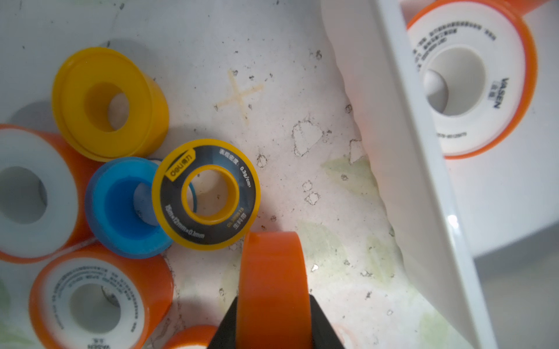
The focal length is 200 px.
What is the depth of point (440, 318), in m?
0.14
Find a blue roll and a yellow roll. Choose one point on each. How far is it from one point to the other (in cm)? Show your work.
Blue roll: at (126, 208), depth ≈ 11.8 cm
Yellow roll: at (105, 103), depth ≈ 11.8 cm
Offset in the image plane ≈ 6.0 cm
Depth offset = 11.8 - 11.8 = 0.0 cm
Total distance = sqrt(offset in the image plane^2 + depth offset^2) = sqrt(6.0^2 + 0.0^2) = 6.0 cm
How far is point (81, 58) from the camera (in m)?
0.10
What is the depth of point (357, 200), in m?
0.13
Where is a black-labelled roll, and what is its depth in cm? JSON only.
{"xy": [205, 193], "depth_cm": 12.7}
